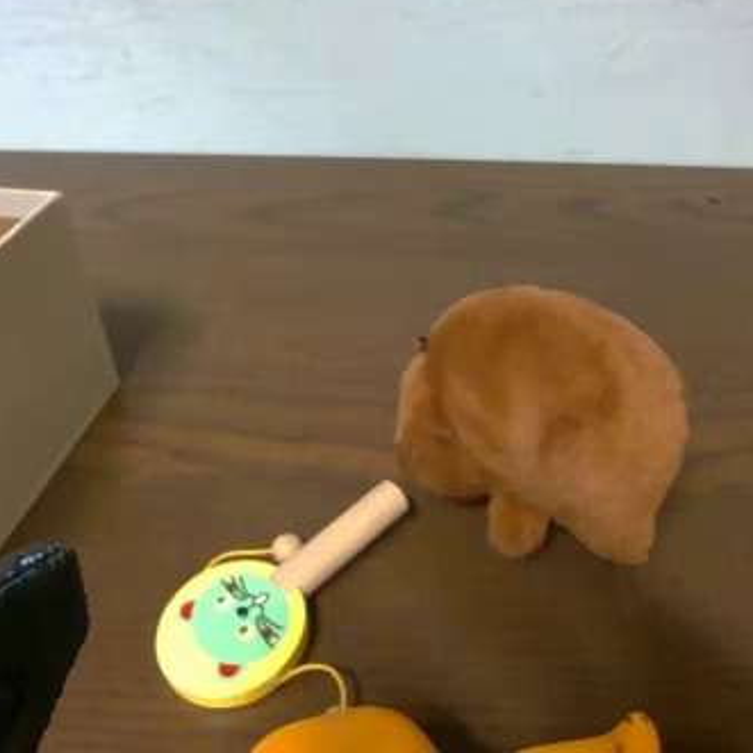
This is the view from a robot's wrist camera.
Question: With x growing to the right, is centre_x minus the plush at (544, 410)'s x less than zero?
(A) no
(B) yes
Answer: B

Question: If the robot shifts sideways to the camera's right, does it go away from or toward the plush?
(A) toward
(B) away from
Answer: A

